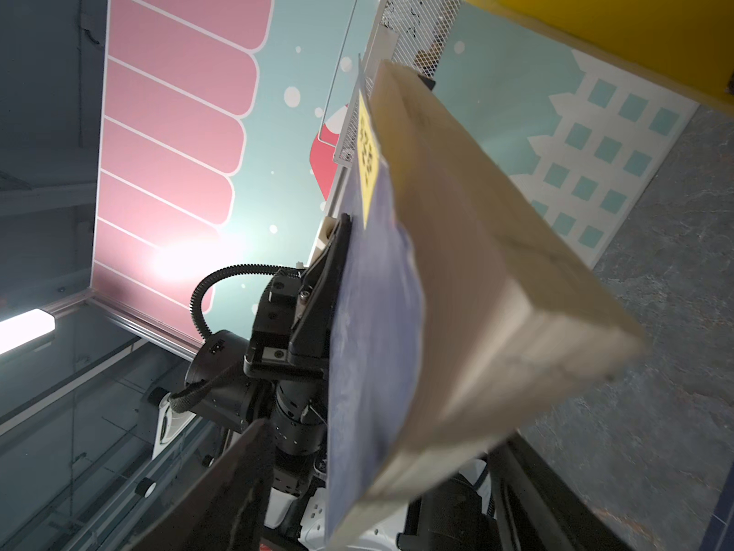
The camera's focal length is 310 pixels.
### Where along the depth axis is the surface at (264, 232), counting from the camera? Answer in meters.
0.634 meters

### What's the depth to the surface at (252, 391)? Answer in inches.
10.2 inches

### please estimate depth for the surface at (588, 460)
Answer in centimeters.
32.5 centimeters

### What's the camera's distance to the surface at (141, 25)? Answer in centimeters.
56.2 centimeters

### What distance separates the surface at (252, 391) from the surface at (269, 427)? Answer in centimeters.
18.4 centimeters

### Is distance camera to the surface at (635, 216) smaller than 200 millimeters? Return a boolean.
false

